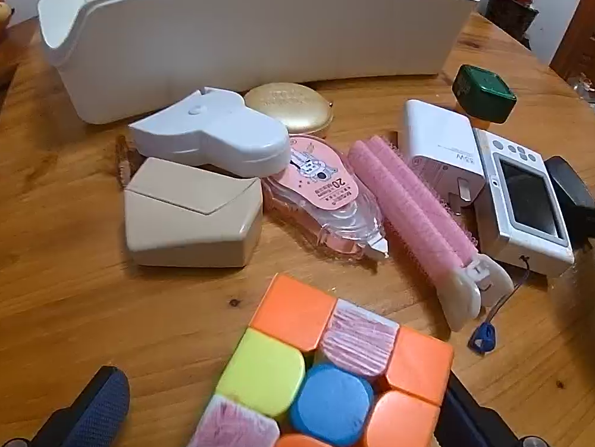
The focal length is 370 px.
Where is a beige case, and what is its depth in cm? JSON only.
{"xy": [186, 216], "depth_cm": 14.0}
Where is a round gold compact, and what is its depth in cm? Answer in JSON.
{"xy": [295, 106], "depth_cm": 19.1}
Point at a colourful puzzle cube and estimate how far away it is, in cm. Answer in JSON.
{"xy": [361, 413], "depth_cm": 7.9}
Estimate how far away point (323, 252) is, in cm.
16.3
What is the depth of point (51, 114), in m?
0.208
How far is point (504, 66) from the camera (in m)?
0.307
